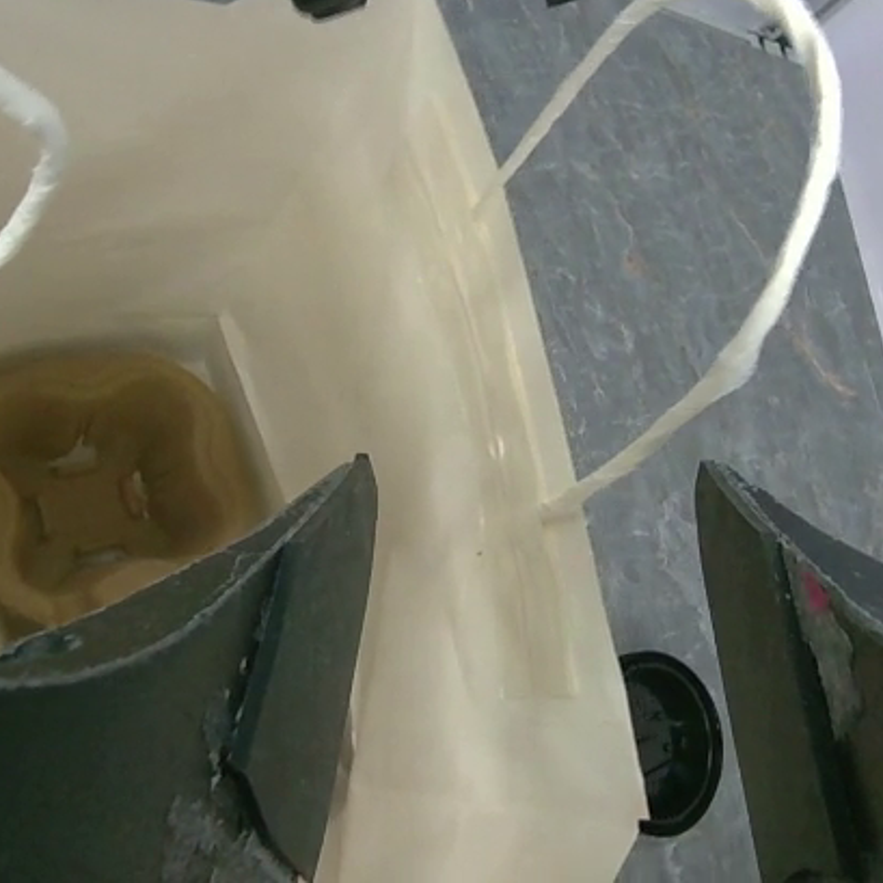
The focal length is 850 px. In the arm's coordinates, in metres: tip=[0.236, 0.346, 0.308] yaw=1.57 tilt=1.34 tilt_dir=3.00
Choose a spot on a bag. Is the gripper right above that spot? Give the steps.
Bag: at (264, 204)
Going straight down, the gripper lands at: (194, 652)
Offset right in the picture ≈ -0.031 m (as if seen from straight overhead; perspective puts the point's pixel right of the landing spot)
Offset up in the picture ≈ 0.128 m
Picture right, in the arm's axes = (cos(yaw), sin(yaw)) = (cos(1.57), sin(1.57)) = (0.001, 1.000)
Picture up, in the arm's axes = (-sin(yaw), cos(yaw)) = (-1.000, 0.001)
Move = offset right × picture right + offset up × picture up = -0.031 × (0.001, 1.000) + 0.128 × (-1.000, 0.001) = (-0.128, -0.031) m
Goal = tip + move = (0.236, 0.346) + (-0.128, -0.031) = (0.108, 0.315) m
Distance to move = √((-0.128)² + (-0.031)²) = 0.132 m
Lined up (within 0.02 m)? 0.132 ≥ 0.02, so no
